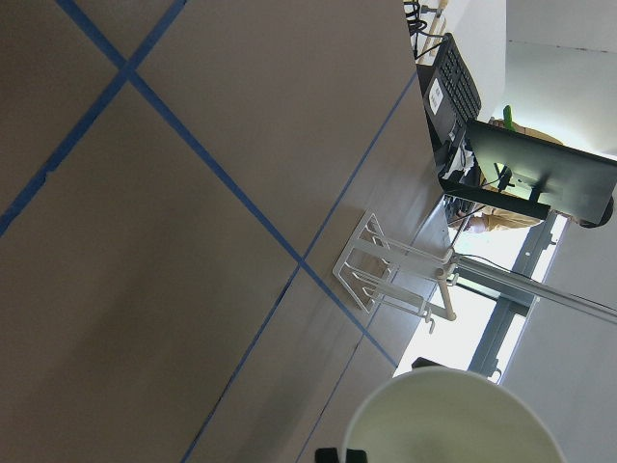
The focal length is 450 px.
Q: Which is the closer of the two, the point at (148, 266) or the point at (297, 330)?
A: The point at (148, 266), it seems.
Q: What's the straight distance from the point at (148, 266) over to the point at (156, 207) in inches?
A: About 2.4 in apart.
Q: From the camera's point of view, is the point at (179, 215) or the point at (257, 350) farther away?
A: Farther: the point at (257, 350)
